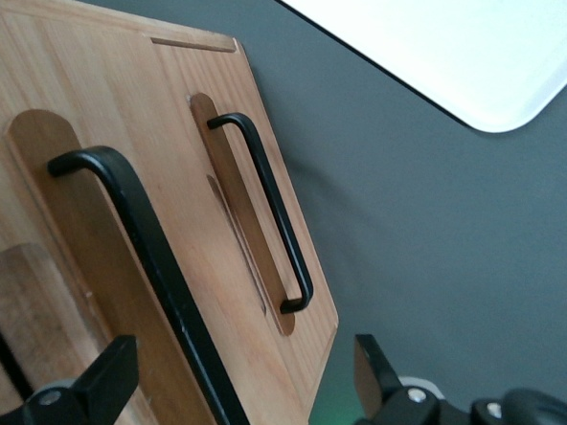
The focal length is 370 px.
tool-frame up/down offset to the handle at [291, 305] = 4 cm down
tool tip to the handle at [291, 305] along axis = 15 cm
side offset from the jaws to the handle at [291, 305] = 3 cm to the right
